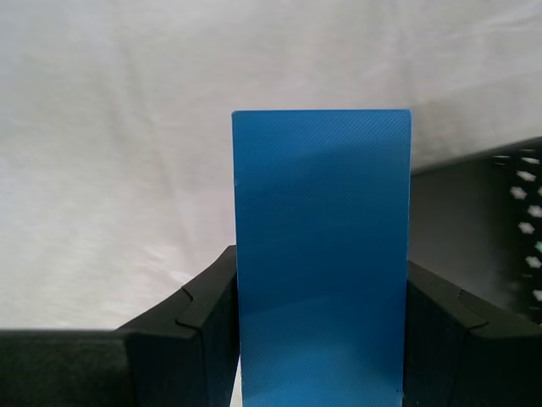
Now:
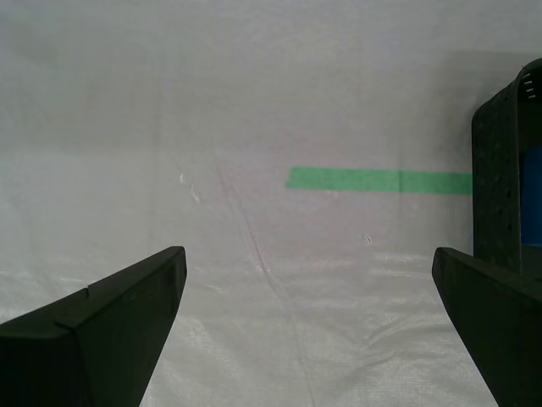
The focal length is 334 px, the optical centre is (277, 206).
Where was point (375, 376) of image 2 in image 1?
out of view
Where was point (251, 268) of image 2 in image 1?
out of view
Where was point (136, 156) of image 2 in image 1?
out of view
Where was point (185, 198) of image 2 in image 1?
out of view
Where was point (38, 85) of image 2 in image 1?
out of view
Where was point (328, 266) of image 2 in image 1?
out of view
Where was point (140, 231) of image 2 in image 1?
out of view
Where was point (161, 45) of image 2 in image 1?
out of view
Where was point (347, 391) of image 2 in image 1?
out of view
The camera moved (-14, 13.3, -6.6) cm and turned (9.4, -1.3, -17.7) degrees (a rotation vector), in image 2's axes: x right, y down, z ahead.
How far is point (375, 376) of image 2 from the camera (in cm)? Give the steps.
Match in image 1: out of view, so can't triangulate
Estimated depth ≈ 26.0 cm
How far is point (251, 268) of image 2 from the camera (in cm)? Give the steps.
Match in image 1: out of view, so can't triangulate
Estimated depth ≈ 26.6 cm
